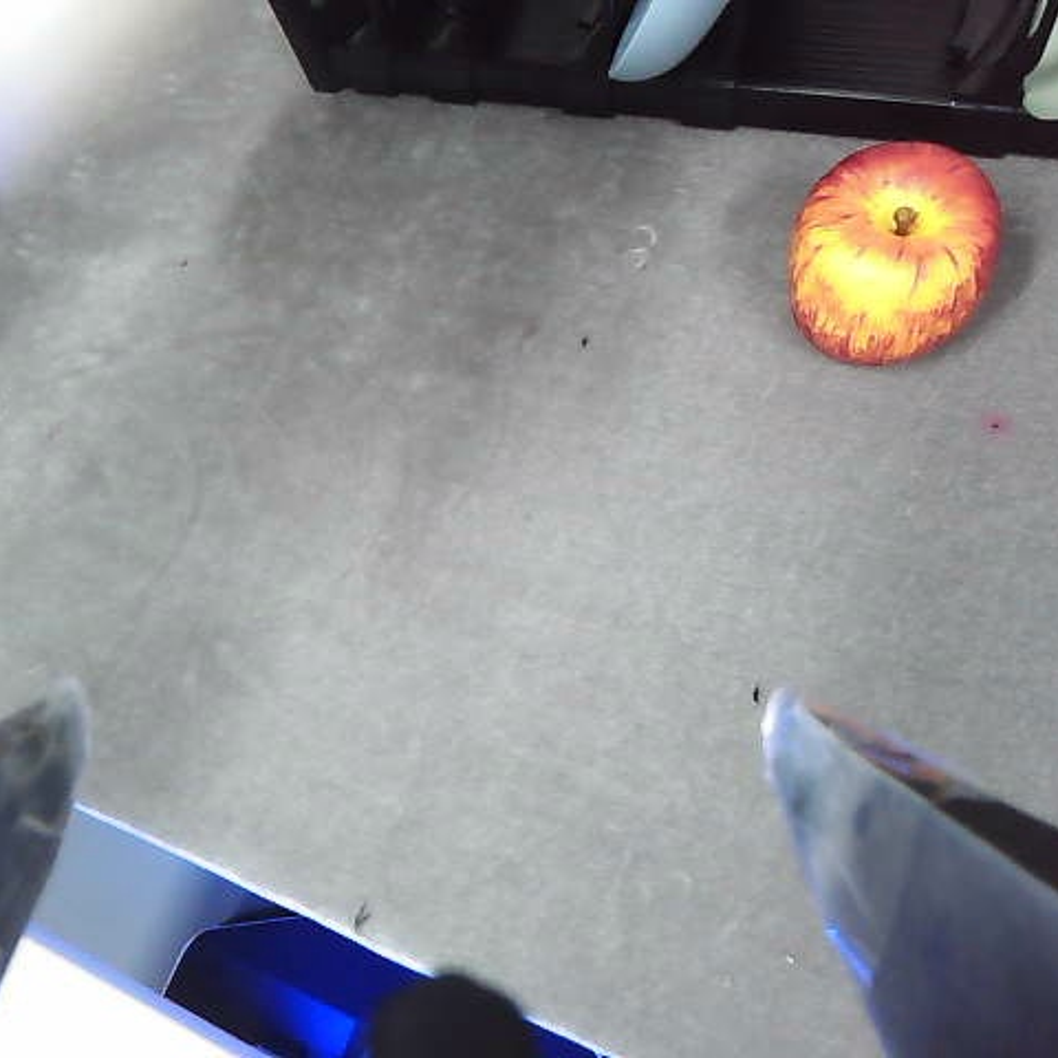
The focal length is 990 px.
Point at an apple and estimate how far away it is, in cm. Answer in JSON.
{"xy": [895, 247], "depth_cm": 33.3}
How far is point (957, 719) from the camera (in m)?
0.333
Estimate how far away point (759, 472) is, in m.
0.383
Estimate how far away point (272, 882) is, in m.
0.375
